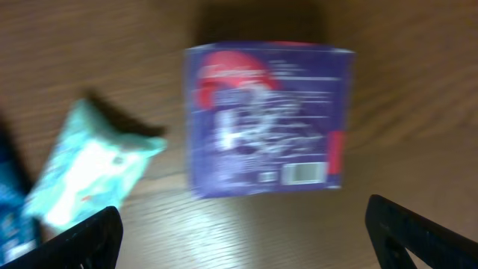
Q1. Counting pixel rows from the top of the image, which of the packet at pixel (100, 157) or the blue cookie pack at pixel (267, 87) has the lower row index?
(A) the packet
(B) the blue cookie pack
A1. (B)

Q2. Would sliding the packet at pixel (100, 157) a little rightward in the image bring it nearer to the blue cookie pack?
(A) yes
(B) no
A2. (A)

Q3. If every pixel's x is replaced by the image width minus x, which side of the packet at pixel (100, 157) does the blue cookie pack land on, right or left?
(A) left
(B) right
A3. (A)

